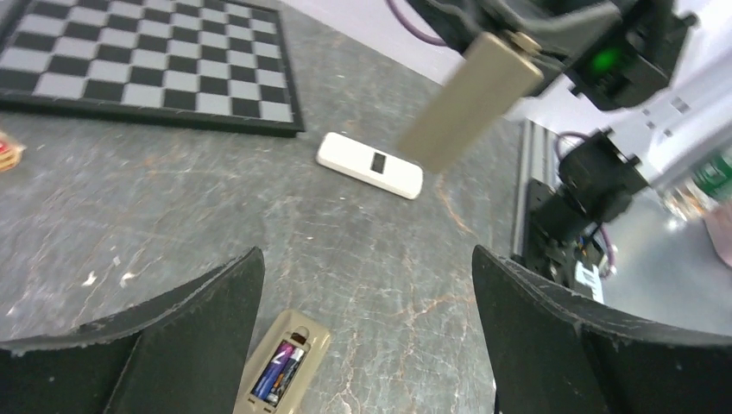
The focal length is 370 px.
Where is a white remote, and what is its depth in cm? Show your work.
Location: (346, 155)
Endpoints: (321, 145), (422, 186)
Size in pixels = sqrt((422 - 321)**2 + (186 - 145)**2) = 109 px
True size ~ 13.5 cm
Depth = focal length * true size / size in pixels = 370 * 13.5 / 109 = 45.8 cm
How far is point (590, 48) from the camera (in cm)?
26.9
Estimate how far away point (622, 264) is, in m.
0.541
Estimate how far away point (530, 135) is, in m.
0.701
